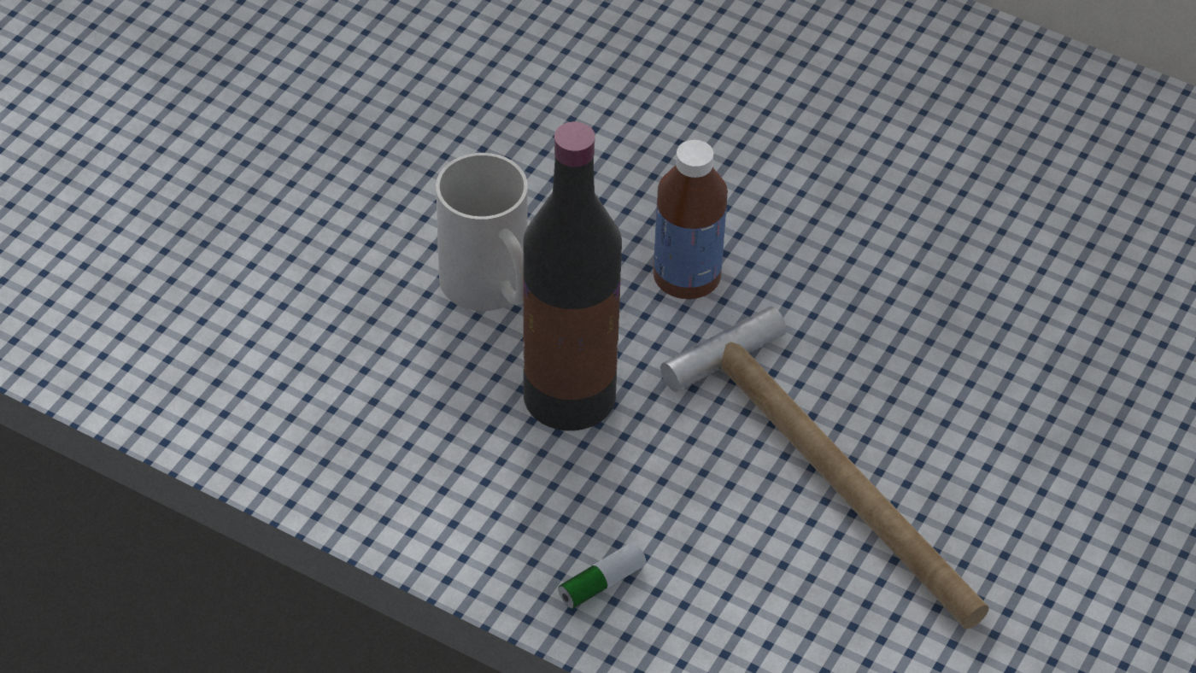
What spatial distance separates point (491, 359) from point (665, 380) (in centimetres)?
14.6

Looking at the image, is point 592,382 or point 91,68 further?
point 91,68

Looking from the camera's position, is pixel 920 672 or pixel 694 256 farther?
pixel 694 256

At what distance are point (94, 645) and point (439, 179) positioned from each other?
1.928 feet

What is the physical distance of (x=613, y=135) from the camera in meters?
2.495

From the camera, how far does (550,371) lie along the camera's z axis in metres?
2.224

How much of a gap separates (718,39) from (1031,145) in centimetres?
30.4

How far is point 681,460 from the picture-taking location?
88.92 inches

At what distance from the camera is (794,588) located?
7.150ft

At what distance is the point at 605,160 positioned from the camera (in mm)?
2475

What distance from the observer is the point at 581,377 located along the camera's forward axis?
2226 mm

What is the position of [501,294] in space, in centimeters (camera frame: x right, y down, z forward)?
(-8.0, -3.5, 234.7)

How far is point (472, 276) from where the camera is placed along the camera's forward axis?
232.5cm

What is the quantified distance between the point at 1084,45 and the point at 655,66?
1.301ft

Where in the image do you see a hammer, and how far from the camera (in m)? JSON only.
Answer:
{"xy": [821, 453], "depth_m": 2.236}

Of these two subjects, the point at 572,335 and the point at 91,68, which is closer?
the point at 572,335

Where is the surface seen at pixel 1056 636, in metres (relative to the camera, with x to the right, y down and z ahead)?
(0.352, 0.230, 2.155)

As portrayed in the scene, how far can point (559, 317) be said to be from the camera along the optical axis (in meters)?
2.171

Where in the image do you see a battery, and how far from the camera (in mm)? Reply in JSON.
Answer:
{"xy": [601, 575], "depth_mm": 2159}
